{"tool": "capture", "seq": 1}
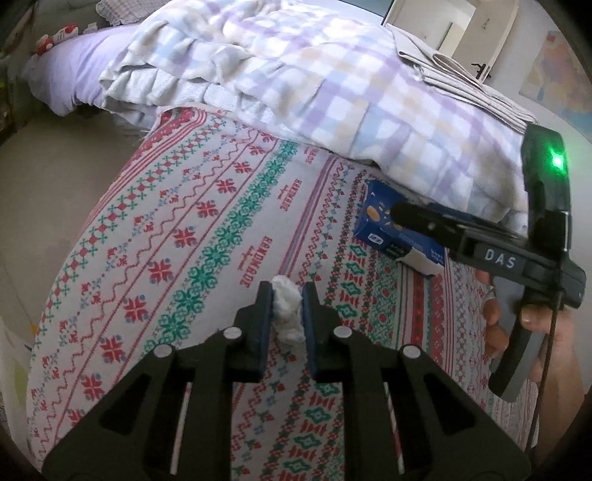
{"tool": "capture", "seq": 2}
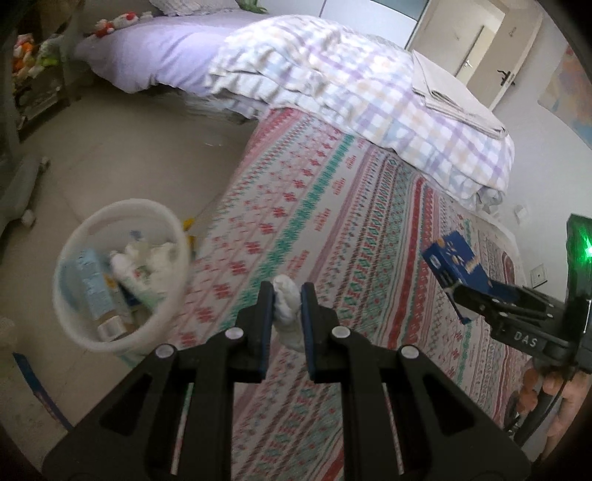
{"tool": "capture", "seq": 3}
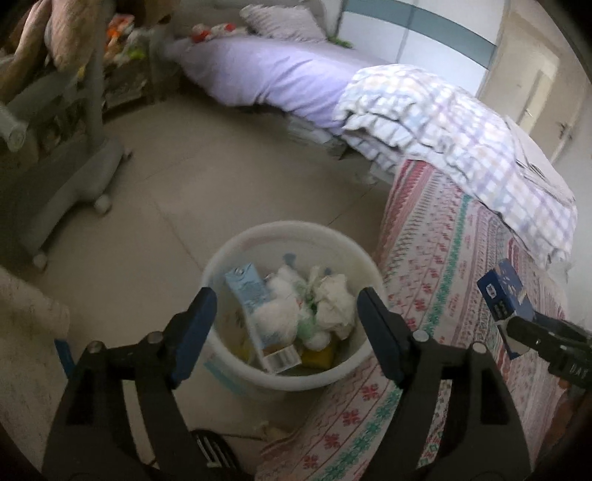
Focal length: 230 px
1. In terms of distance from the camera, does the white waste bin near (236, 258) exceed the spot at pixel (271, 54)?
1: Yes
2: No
2
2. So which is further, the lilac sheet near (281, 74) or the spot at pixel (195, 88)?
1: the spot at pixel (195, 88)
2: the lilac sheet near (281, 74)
1
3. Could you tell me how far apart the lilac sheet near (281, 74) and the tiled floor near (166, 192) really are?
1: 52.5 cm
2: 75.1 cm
1
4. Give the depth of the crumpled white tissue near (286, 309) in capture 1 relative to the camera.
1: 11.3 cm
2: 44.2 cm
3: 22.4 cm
1
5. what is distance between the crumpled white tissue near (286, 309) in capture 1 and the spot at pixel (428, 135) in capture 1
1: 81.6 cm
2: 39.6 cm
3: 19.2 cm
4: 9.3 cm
3
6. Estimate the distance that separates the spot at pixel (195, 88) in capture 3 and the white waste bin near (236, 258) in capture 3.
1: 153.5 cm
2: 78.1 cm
1
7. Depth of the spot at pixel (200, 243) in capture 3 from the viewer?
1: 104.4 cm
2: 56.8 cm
2
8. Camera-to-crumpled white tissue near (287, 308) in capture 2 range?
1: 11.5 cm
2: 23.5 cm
1
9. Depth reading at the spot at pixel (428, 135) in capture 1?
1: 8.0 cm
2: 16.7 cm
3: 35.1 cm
2
